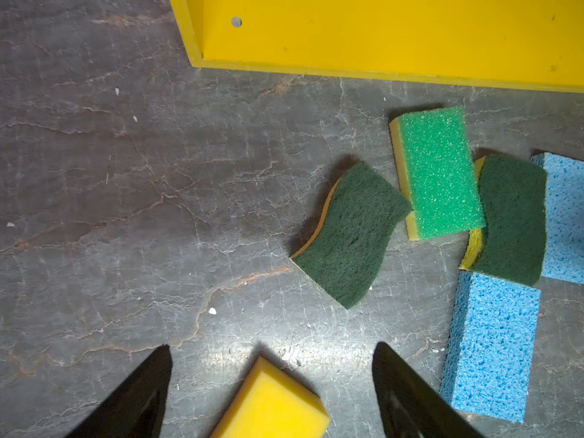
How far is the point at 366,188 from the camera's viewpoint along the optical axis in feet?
0.76

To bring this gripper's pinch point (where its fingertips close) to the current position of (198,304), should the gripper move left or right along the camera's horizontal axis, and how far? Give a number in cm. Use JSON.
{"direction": "left", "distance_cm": 7.8}

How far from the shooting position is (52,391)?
19.6 cm

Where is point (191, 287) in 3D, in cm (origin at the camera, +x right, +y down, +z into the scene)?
(-9.2, 5.9, 22.0)

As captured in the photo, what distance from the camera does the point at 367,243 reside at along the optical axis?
0.23 m

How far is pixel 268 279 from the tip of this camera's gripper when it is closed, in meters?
0.14

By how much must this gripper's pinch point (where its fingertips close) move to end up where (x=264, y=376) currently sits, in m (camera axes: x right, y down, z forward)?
(-0.014, 0.069, 0.106)

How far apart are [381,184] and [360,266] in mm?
73

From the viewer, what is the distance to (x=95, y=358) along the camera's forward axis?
20.3 cm

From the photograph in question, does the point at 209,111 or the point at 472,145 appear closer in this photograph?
the point at 209,111

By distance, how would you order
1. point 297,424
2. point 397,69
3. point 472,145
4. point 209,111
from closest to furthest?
point 297,424 < point 209,111 < point 397,69 < point 472,145

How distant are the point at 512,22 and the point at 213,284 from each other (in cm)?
40.2

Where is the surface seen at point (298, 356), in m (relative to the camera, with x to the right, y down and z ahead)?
(0.005, 0.120, 0.234)

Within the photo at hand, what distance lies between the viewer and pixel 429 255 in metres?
0.26

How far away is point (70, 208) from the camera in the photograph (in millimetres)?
205

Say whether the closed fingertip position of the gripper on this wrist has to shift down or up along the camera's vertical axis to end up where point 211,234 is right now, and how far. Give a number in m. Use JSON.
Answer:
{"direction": "up", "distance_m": 0.036}

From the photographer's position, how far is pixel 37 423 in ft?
0.63

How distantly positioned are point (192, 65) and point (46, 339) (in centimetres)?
26.5

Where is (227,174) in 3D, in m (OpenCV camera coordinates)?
(-0.062, -0.040, 0.231)

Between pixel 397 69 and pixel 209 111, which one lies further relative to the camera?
pixel 397 69

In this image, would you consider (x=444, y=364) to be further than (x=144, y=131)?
Yes

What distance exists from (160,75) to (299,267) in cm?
21.7

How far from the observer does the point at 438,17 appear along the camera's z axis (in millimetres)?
268

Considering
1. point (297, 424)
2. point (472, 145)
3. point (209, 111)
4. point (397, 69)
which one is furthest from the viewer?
point (472, 145)

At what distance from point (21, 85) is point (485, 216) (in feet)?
1.46

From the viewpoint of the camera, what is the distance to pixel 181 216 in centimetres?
22.2

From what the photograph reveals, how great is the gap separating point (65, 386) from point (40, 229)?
129mm
